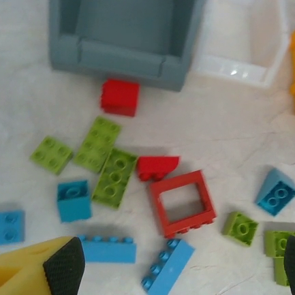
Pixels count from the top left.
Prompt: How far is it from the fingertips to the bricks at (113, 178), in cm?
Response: About 21.7 centimetres

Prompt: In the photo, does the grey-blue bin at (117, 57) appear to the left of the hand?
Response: Yes

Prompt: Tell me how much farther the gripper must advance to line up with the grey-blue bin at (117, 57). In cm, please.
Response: About 24.4 centimetres

